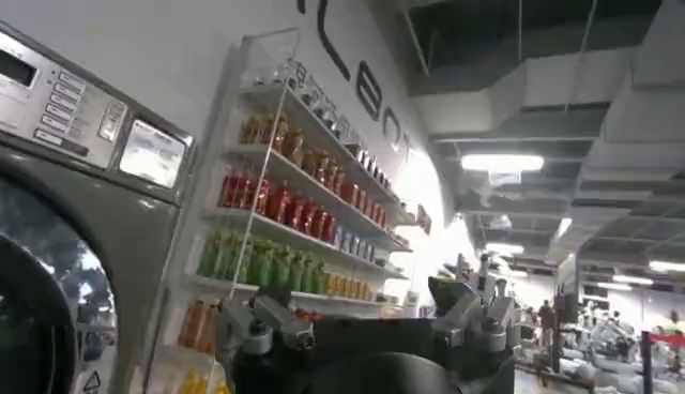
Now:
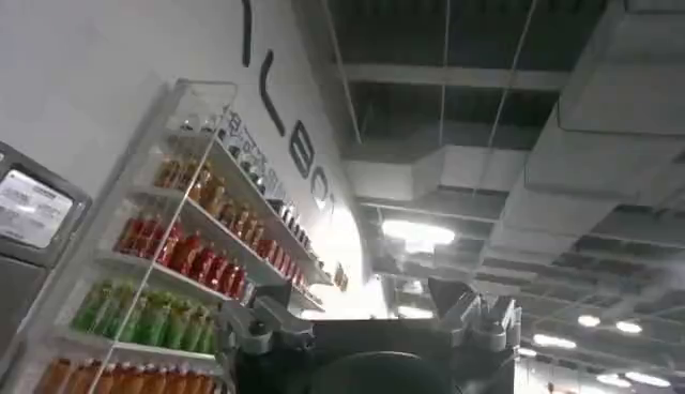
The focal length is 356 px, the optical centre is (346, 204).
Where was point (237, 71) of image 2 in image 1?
[295, 17]
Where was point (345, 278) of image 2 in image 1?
[427, 219]
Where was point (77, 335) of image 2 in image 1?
[204, 280]
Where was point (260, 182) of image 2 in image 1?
[334, 128]
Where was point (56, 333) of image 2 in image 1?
[188, 279]
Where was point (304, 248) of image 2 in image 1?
[385, 190]
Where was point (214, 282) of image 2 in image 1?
[307, 227]
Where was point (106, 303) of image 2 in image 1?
[220, 252]
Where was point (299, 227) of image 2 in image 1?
[377, 170]
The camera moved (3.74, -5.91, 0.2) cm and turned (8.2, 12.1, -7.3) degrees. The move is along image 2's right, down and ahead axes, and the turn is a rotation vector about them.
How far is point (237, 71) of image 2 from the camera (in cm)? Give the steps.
In image 1: (295, 17)
Lens distortion: small
Without the rotation = (295, 17) rotated by (-8.2, -12.1, 7.3) degrees = (242, 62)
Disparity in y = 62 − 71 = -9 px, too small to triangulate
Depth by eye ≈ 241.7 cm
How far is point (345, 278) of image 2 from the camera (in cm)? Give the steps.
In image 1: (427, 219)
Lens distortion: small
Without the rotation = (427, 219) rotated by (-8.2, -12.1, 7.3) degrees = (346, 275)
Disparity in y = 275 − 278 = -3 px, too small to triangulate
Depth by eye ≈ 591.1 cm
